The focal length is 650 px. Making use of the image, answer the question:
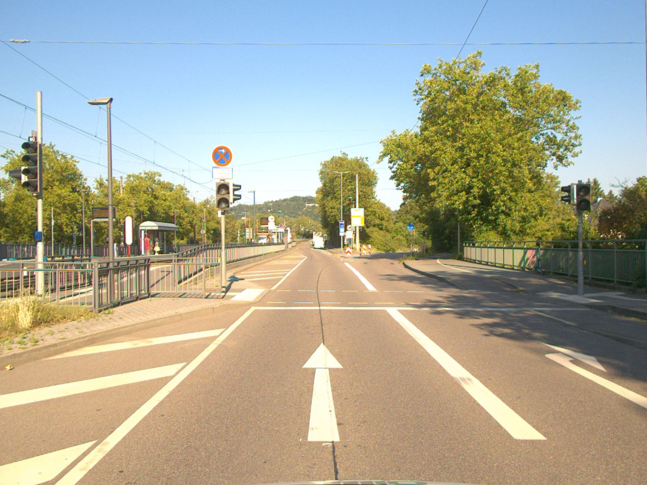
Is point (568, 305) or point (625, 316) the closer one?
point (625, 316)

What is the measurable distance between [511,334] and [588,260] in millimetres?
12892

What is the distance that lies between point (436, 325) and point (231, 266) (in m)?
21.9

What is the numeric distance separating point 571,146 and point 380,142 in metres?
14.3

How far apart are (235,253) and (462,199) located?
15.9 meters

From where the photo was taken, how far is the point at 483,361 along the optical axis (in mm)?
8570

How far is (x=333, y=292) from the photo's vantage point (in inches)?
786

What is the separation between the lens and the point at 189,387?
269 inches

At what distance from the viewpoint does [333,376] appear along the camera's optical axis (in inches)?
299

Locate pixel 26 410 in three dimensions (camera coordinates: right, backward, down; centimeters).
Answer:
(-270, -602, 145)

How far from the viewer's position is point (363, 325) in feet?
39.9

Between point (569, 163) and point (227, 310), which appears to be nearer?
point (227, 310)

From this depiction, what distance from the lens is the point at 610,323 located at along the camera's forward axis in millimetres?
12559

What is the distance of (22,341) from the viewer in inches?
357

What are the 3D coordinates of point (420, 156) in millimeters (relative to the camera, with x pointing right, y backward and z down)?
(7209, -48266, -6078)

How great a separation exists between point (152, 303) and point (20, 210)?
203ft

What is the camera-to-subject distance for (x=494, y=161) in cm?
4160

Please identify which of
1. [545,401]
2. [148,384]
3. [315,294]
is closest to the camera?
[545,401]

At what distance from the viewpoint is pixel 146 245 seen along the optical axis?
61320mm

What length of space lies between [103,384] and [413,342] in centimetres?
482

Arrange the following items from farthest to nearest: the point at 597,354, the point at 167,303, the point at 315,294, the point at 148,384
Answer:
the point at 315,294
the point at 167,303
the point at 597,354
the point at 148,384

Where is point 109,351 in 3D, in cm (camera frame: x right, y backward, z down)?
(-300, -925, 145)

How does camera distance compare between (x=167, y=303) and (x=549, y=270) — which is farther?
(x=549, y=270)
